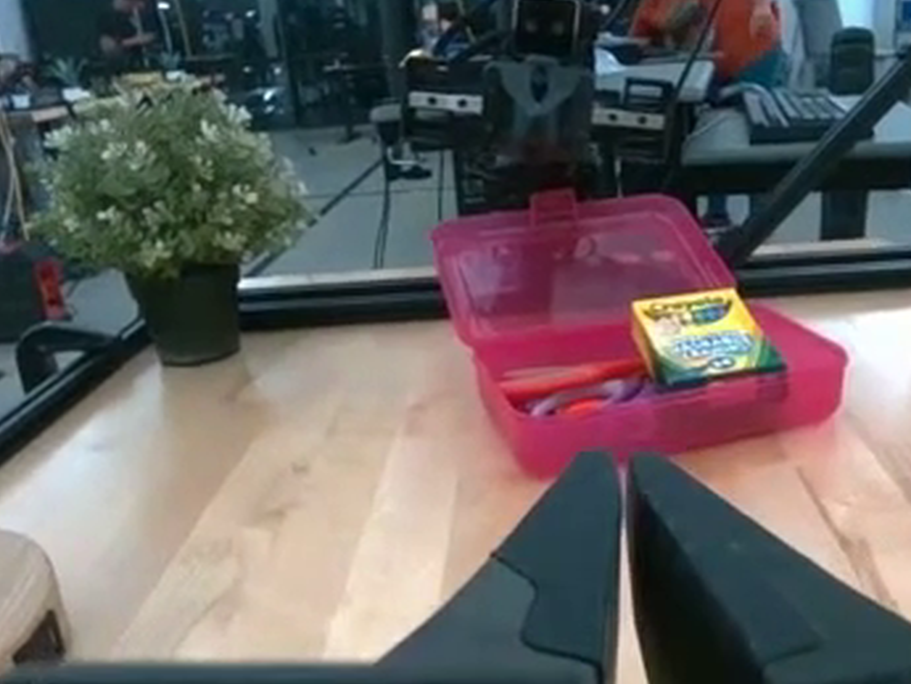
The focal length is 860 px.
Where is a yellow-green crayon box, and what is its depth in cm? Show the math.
Position in the image: (701, 336)
Edge pixels: (639, 347), (758, 328)
Apparent size = √((758 − 639)² + (347 − 328)²) = 121 px
Actual size ≈ 7.6 cm
Depth = focal length × actual size ÷ apparent size = 860 × 7.6 ÷ 121 = 54.0 cm
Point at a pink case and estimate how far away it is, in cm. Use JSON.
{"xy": [547, 270], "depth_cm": 66.3}
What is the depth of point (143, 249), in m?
0.598
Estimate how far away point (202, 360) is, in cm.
69.1
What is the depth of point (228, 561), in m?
0.424
